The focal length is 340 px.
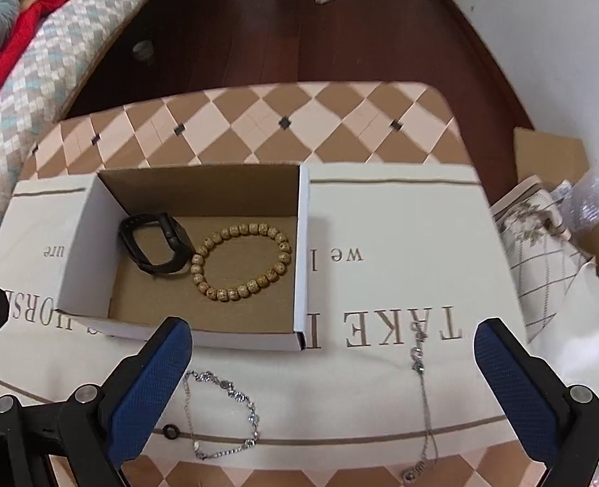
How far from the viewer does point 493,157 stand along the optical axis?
889 mm

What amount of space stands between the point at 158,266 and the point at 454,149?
31.1cm

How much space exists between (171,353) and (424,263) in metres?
0.23

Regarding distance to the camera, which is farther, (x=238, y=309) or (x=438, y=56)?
(x=438, y=56)

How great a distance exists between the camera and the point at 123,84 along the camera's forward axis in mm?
1088

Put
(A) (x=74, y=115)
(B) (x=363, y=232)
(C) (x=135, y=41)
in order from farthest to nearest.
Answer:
(C) (x=135, y=41) > (A) (x=74, y=115) > (B) (x=363, y=232)

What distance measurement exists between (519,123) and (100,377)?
4.004ft

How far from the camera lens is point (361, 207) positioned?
301 mm

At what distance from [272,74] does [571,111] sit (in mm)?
943

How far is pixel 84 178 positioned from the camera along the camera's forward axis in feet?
1.09

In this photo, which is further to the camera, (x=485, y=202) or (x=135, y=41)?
(x=135, y=41)

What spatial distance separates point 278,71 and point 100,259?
3.325 ft

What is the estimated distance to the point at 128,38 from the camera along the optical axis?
1.25m

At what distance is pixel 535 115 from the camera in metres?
0.81

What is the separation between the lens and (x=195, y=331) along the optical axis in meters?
0.19

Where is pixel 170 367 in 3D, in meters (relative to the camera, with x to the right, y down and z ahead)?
(-0.040, 0.038, 0.095)

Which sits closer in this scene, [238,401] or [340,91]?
[238,401]

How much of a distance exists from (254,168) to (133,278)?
147mm

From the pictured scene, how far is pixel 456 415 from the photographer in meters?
0.22

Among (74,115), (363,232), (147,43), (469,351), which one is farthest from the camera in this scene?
(147,43)

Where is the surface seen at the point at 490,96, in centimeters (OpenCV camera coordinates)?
(68.5, -53.0, 100.9)

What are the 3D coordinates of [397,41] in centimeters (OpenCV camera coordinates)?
(37.8, -80.4, 114.5)

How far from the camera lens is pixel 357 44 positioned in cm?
113.0
